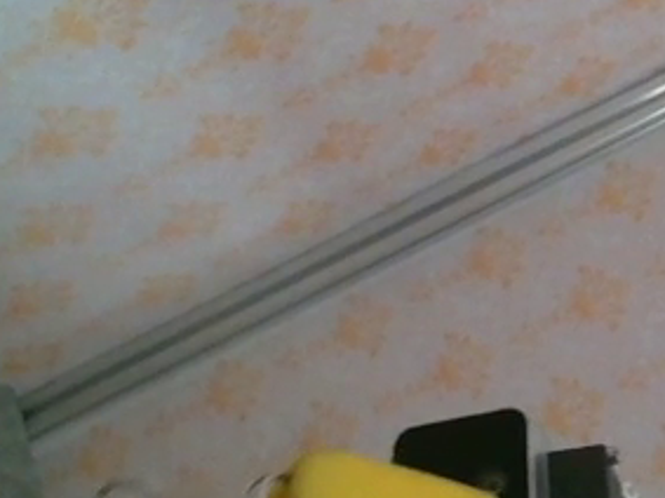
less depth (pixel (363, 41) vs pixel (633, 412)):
pixel (363, 41)
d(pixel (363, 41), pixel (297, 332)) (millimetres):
303
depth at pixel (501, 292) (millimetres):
749
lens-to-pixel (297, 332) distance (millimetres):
796
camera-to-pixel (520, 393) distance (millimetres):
719
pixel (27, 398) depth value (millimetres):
820
